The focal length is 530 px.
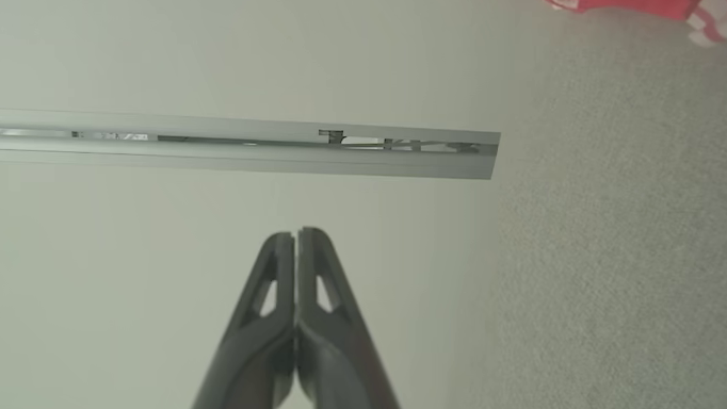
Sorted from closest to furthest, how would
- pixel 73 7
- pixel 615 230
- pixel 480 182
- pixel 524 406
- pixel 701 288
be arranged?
pixel 701 288 < pixel 615 230 < pixel 524 406 < pixel 73 7 < pixel 480 182

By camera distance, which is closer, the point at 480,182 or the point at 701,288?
the point at 701,288

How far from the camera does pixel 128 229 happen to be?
2.490ft

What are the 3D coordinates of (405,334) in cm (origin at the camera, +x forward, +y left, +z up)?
(86.5, -6.5, -21.0)

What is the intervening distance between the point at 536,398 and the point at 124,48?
0.625m

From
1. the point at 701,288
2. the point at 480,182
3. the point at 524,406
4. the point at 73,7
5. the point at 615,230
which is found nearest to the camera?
the point at 701,288

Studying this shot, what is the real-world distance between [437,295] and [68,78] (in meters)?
0.625

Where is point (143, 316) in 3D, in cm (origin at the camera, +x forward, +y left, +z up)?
(81.7, 35.7, -18.4)

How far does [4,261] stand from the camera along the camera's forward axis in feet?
2.495

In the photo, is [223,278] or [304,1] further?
[223,278]

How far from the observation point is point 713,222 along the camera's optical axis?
194 millimetres

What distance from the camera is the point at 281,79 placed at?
0.696m

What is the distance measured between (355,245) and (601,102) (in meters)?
0.553

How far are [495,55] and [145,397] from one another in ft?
2.571

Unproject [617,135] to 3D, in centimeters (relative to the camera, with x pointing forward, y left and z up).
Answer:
(25.6, -11.5, 3.1)

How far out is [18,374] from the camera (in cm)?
84.2

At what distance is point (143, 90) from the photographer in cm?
68.3

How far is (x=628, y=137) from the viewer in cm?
24.7

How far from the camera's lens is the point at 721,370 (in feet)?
0.613

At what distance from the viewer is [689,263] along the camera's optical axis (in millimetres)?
203

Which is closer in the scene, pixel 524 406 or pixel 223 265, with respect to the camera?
pixel 524 406

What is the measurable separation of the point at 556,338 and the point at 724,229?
0.123m

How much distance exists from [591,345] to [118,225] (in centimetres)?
68.5
